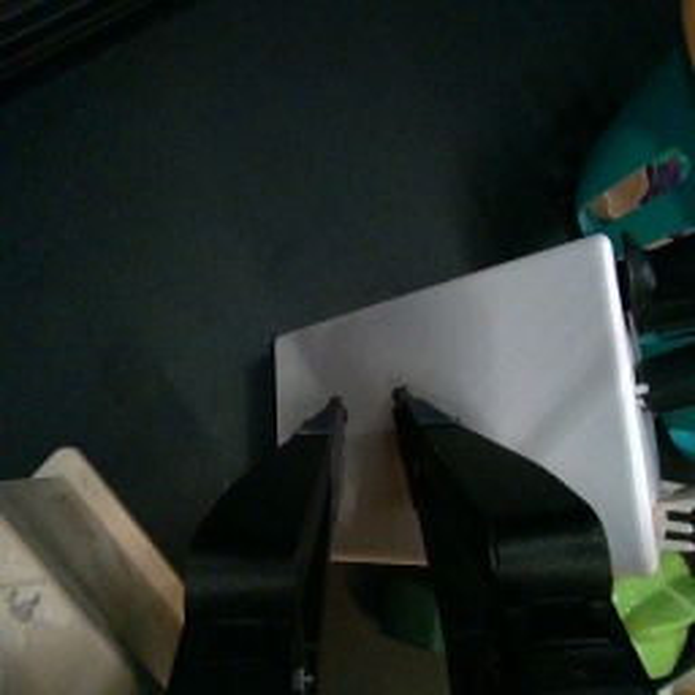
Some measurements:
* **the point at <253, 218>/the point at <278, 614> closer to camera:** the point at <278, 614>
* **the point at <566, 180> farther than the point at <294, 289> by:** 6.6cm
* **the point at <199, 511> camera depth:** 17.2cm
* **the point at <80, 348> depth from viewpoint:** 16.3cm
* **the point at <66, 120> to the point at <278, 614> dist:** 17.5cm
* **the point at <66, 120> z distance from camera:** 16.9cm
